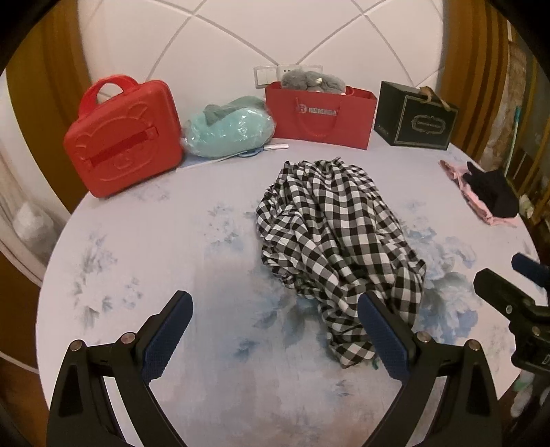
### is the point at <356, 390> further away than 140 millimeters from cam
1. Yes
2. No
1

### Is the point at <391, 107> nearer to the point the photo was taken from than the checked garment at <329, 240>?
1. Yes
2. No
2

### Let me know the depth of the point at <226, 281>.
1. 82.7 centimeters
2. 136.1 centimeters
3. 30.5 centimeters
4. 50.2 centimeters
3

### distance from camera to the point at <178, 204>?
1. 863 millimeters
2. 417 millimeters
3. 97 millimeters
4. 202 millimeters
2

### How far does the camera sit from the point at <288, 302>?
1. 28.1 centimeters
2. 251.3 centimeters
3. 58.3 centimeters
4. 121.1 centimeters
1

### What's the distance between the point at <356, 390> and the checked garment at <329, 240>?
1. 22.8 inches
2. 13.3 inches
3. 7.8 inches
3

